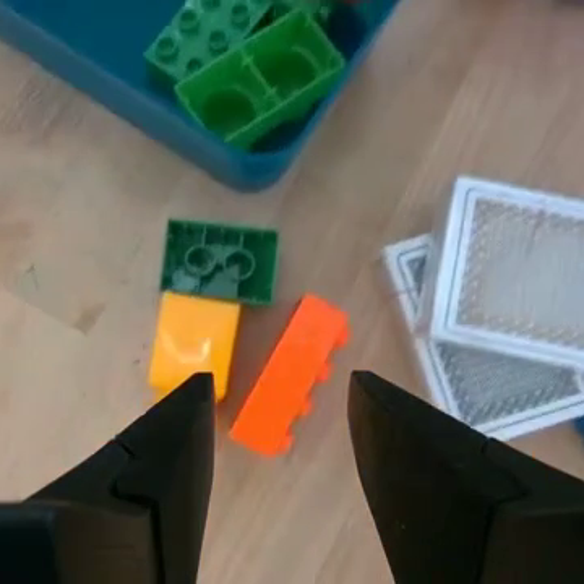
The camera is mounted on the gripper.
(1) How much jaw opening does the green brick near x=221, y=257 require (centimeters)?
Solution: I'd say 3.1 centimeters.
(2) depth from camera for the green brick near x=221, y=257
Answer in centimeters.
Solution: It's 22.0 centimeters away.
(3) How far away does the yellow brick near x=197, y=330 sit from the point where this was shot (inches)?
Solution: Roughly 8.1 inches from the viewpoint.
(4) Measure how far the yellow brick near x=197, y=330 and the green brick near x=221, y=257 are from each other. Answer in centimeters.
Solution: It's about 3.4 centimeters.
